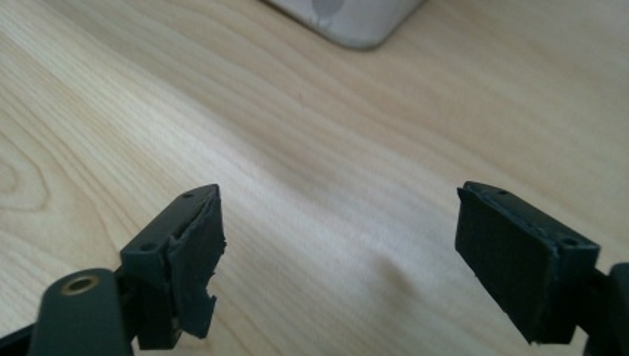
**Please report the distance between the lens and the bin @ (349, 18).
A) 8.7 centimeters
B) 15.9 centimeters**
B)

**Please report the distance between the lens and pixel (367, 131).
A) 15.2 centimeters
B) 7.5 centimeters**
A)

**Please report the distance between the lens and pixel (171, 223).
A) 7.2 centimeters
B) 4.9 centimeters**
A)

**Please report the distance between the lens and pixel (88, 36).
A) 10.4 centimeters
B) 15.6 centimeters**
B)

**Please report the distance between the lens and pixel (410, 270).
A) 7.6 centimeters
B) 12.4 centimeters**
B)

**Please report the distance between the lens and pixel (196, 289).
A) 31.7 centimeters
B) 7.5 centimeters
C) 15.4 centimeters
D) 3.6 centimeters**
B)

